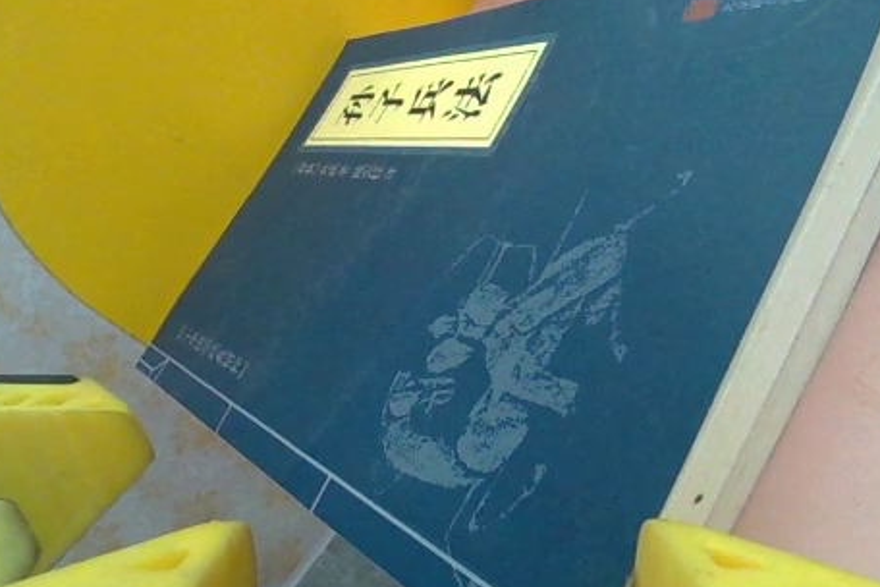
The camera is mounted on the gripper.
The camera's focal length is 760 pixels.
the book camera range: 134 mm
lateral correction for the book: right
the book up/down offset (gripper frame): up 10 mm
